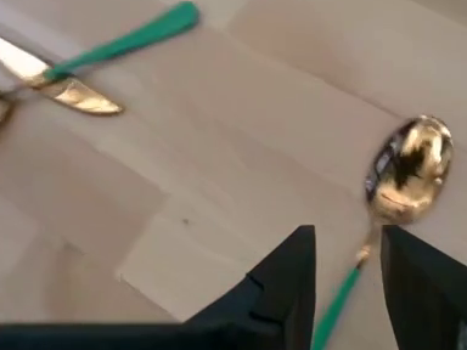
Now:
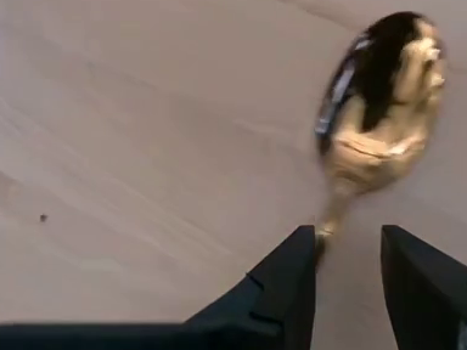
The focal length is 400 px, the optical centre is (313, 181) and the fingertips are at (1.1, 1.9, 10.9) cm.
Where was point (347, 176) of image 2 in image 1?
[383, 216]
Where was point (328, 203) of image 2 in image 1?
[369, 232]
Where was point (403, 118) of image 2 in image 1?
[419, 186]
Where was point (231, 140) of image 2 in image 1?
[310, 183]
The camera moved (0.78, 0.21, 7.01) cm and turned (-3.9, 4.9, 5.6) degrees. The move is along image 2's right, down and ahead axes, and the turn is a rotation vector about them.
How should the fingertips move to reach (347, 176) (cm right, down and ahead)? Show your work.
Same point in image 1: (383, 216)
Lens distortion: small
Without the rotation = (383, 216) rotated by (3.9, -4.9, -5.6) degrees = (350, 183)
Disparity in y = 183 - 176 = 7 px, too small to triangulate
Depth by eye ≈ 12.0 cm
Right of the camera = (x - centre x) · depth / focal length = (347 - 313) · 12.0 / 400 = 1.0 cm
Down from the camera = (y - centre y) · depth / focal length = (176 - 181) · 12.0 / 400 = -0.1 cm
From the fingertips = (right, down, depth) - fingertips = (1.0, -0.1, 12.0) - (1.1, 1.9, 10.9) = (-0.1, -2.0, 1.1) cm
Between the fingers? no
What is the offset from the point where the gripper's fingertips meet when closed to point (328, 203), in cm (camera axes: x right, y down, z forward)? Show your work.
Same point in image 1: (369, 232)
Lens distortion: small, but the parallax is too slight for a reliable depth
Depth by eye ≈ 12.9 cm
Right of the camera = (x - centre x) · depth / focal length = (328 - 313) · 12.9 / 400 = 0.5 cm
Down from the camera = (y - centre y) · depth / focal length = (203 - 181) · 12.9 / 400 = 0.7 cm
From the fingertips = (right, down, depth) - fingertips = (0.5, 0.7, 12.9) - (1.1, 1.9, 10.9) = (-0.6, -1.2, 2.0) cm
Between the fingers? no
